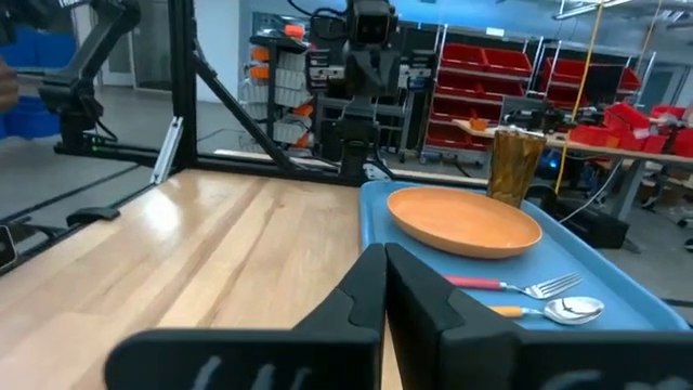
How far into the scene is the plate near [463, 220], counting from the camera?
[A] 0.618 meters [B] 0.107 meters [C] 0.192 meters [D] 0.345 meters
[A]
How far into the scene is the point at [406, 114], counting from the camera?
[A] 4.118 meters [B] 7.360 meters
[A]
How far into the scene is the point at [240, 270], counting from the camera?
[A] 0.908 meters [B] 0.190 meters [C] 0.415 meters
[C]
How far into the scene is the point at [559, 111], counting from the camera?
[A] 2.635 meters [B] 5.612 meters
[A]
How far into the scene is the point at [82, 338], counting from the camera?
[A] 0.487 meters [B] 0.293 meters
[B]
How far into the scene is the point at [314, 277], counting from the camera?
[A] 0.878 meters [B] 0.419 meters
[B]
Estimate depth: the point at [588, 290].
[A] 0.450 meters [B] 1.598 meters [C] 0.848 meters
[A]
